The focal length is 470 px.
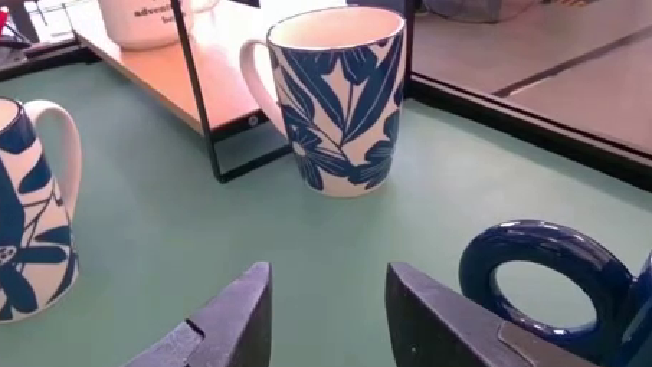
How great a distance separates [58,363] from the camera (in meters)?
0.228

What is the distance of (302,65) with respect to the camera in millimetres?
268

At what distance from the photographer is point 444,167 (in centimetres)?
35.7

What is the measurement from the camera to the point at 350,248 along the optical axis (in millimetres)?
289

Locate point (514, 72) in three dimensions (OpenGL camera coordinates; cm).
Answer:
(100.4, 58.9, -260.3)

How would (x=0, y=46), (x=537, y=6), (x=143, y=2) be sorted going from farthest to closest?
(x=537, y=6) → (x=0, y=46) → (x=143, y=2)

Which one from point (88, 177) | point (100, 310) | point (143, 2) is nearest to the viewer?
point (100, 310)

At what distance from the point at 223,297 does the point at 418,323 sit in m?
0.036

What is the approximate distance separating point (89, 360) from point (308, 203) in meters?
0.168

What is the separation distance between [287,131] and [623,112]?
237.6 cm

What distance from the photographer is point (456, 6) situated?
11.793 ft

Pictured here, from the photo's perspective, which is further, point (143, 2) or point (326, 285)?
point (143, 2)

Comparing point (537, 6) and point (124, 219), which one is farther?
point (537, 6)

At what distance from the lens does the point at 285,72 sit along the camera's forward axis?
11.04 inches

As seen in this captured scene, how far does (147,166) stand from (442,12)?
3484 millimetres

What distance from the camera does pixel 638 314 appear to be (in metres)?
0.133

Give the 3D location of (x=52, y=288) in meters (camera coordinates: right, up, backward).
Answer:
(-0.159, -0.061, -0.257)

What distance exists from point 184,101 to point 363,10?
0.162 meters

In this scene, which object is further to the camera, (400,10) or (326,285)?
(400,10)

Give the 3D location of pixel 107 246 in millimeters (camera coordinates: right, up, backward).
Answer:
(-148, -43, -306)

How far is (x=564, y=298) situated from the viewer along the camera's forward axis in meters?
0.245

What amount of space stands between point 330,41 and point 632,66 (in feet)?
9.521

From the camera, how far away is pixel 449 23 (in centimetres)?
340.3
